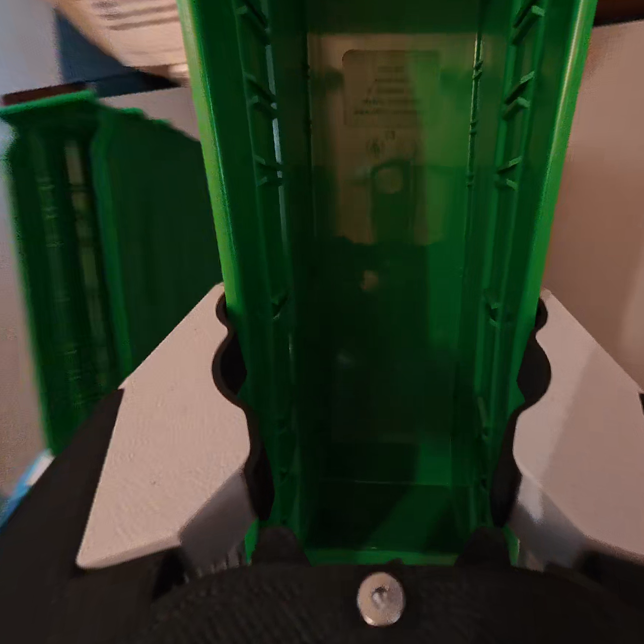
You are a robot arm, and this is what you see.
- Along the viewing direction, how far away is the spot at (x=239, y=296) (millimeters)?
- It's about 125 mm away.
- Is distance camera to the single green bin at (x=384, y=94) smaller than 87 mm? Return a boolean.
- False
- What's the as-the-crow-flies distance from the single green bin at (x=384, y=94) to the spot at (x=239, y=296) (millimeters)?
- Somewhere around 113 mm.
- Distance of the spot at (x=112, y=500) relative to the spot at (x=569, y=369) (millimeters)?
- About 91 mm.
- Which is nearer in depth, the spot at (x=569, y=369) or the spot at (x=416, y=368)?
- The spot at (x=569, y=369) is closer.
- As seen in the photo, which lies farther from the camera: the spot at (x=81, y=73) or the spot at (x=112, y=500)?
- The spot at (x=81, y=73) is the farther one.
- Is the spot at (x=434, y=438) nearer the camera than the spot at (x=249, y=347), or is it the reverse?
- The spot at (x=249, y=347) is the nearer one.
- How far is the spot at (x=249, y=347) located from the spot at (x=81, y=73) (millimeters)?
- Around 557 mm.
